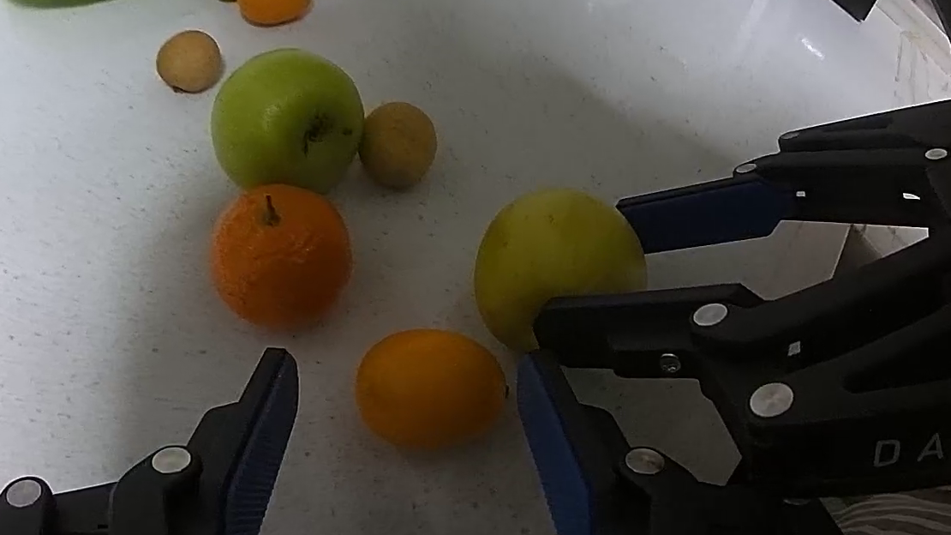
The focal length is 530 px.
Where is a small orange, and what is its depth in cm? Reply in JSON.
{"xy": [431, 388], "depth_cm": 12.1}
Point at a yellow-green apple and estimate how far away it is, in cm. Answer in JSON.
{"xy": [554, 262], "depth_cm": 12.7}
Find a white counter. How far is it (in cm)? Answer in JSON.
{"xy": [584, 56], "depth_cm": 25.0}
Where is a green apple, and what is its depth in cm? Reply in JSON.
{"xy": [287, 121], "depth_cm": 14.9}
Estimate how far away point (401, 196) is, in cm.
18.7
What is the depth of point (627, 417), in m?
0.147
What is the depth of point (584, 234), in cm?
12.9
